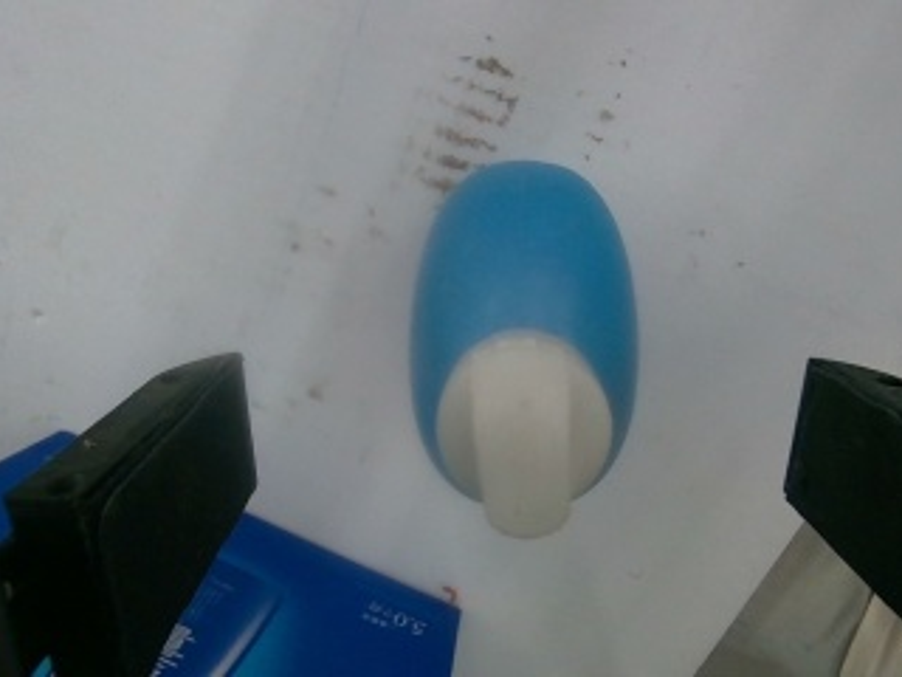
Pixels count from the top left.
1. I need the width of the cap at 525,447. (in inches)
Roughly 1.3 inches.
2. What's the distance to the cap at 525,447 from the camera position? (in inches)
Roughly 4.1 inches.
